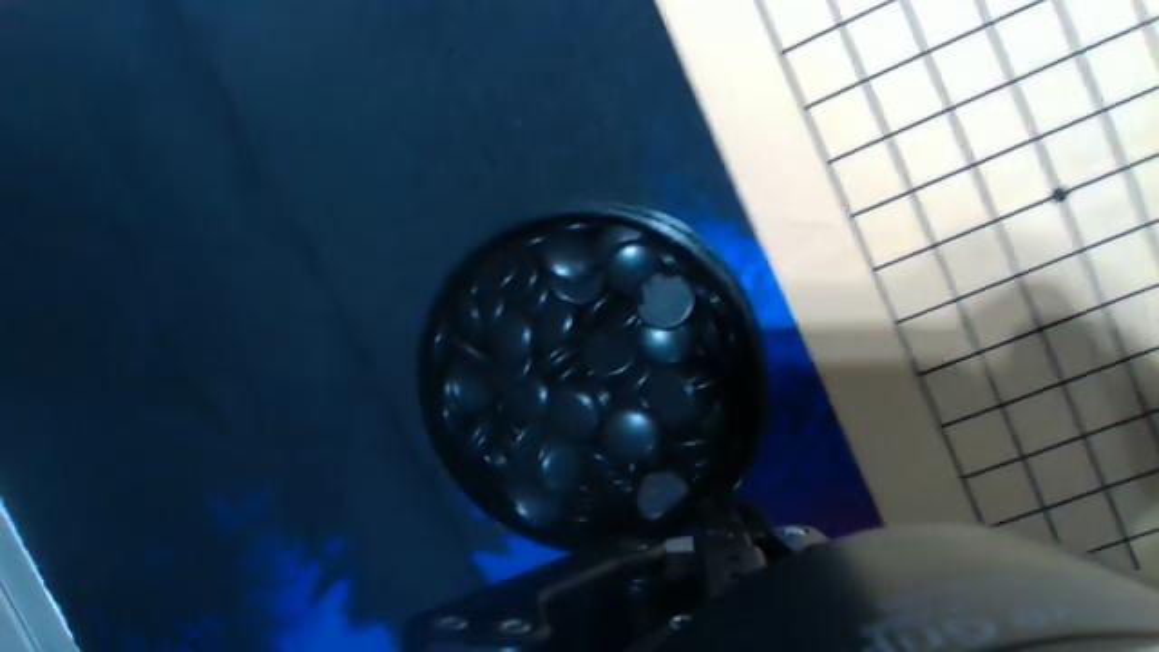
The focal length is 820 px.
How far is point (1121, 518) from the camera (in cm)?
32.0
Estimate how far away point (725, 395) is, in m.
0.292
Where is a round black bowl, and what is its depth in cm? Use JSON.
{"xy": [593, 361], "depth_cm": 30.3}
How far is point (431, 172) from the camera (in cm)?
34.3
